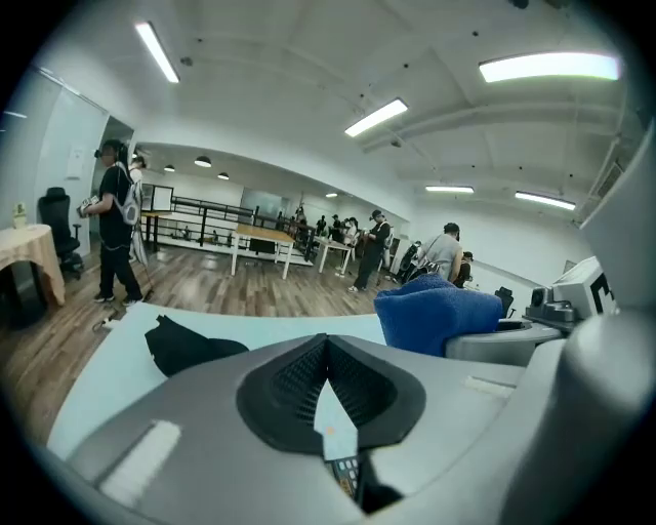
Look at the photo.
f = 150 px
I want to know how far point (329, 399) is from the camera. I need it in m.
0.31
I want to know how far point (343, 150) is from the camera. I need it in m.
3.35
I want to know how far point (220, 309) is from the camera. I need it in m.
1.47
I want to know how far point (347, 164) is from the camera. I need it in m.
3.52
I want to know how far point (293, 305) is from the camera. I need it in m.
2.00
